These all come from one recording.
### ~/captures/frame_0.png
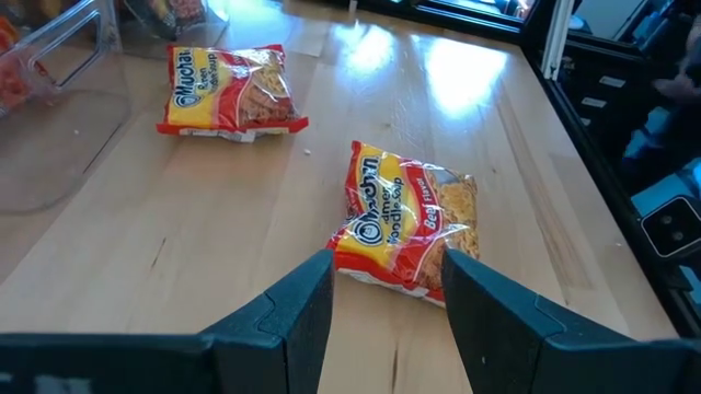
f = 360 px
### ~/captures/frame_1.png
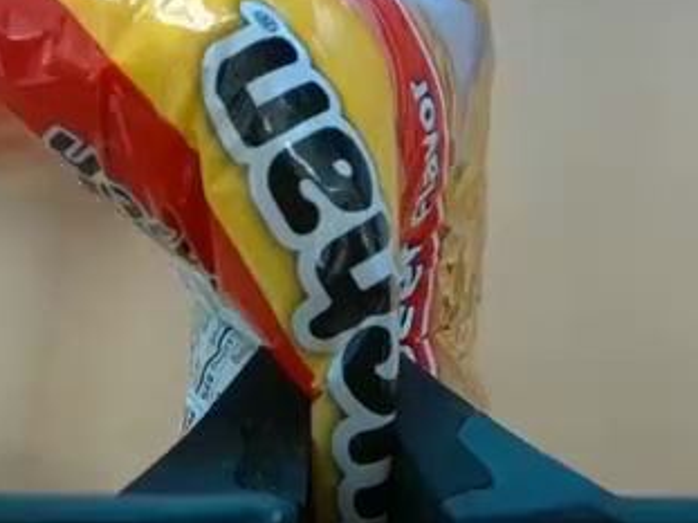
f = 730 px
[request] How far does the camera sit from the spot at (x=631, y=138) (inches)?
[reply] 11.9in
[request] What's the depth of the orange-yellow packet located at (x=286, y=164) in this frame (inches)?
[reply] 2.9in
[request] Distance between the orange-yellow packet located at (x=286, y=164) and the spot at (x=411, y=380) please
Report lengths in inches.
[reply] 1.1in
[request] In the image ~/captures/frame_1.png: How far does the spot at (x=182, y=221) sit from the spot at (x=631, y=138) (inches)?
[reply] 10.3in
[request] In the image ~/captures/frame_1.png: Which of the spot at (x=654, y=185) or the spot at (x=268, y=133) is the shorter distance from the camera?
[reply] the spot at (x=268, y=133)
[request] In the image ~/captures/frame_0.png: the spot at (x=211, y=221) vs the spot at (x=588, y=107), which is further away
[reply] the spot at (x=588, y=107)
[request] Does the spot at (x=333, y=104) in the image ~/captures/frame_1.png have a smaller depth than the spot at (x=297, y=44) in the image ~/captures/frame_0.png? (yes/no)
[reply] yes
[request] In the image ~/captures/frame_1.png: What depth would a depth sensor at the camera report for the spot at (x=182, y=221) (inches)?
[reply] 3.1in
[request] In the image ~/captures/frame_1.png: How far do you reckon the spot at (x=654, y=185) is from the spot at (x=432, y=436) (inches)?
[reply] 10.0in
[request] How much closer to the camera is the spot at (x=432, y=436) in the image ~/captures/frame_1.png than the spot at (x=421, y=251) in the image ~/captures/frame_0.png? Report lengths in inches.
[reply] 6.6in
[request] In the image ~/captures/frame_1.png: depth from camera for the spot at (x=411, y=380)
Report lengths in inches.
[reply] 3.3in
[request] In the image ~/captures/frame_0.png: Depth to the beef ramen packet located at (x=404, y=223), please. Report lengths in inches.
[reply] 10.0in
